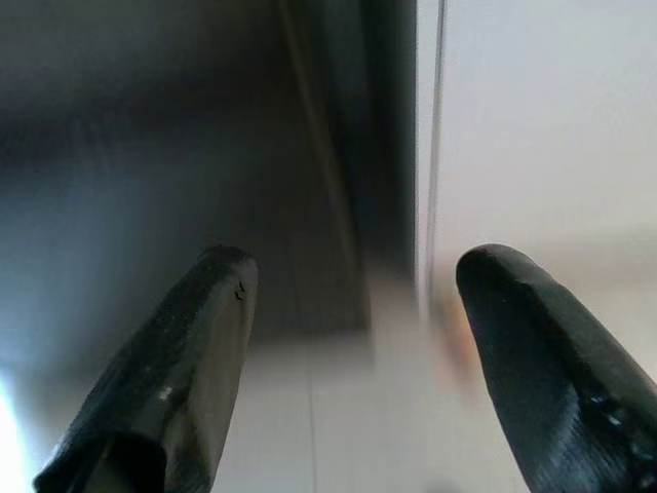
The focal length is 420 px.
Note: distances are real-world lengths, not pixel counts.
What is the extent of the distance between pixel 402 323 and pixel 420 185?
0.318 meters

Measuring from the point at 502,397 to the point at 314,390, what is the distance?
2.136 feet

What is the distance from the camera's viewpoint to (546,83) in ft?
1.283

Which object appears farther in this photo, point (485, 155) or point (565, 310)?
point (485, 155)

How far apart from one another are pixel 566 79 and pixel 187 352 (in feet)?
1.452

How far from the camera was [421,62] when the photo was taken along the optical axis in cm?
36.1

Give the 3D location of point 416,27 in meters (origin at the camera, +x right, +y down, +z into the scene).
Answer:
(0.068, -0.178, 0.334)

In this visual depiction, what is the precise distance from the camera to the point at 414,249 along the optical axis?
63.1 centimetres

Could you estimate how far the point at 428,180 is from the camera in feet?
1.607

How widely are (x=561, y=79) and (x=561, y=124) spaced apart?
6.1cm

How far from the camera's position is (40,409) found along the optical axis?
81.6 cm

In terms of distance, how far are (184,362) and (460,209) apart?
52.2cm

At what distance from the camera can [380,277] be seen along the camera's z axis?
0.796m

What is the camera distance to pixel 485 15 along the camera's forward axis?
0.332 metres

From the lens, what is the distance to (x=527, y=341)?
70mm

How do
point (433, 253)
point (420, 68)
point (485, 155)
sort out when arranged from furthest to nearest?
point (433, 253) → point (485, 155) → point (420, 68)

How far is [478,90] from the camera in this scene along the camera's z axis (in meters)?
0.391

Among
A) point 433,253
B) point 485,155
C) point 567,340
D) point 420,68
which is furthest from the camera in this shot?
point 433,253

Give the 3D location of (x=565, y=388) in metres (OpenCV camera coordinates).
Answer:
(0.034, 0.021, 0.061)

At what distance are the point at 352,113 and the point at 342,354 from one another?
0.474 meters

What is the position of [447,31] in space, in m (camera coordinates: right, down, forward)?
(0.095, -0.177, 0.340)

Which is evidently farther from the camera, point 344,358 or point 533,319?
point 344,358

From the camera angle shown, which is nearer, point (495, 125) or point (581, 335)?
point (581, 335)
